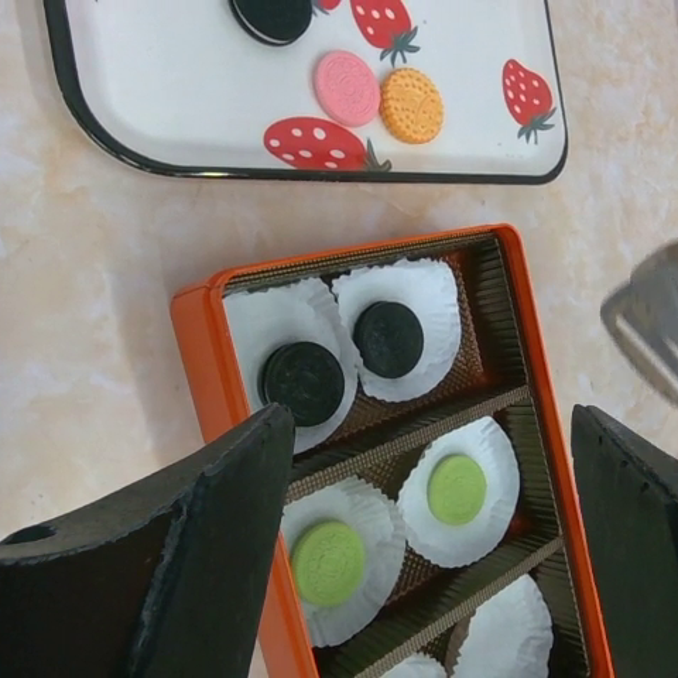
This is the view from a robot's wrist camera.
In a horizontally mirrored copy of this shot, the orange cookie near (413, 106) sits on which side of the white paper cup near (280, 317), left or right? left
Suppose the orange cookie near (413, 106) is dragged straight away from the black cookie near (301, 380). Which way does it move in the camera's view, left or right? right
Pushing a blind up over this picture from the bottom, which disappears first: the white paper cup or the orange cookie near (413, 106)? the white paper cup
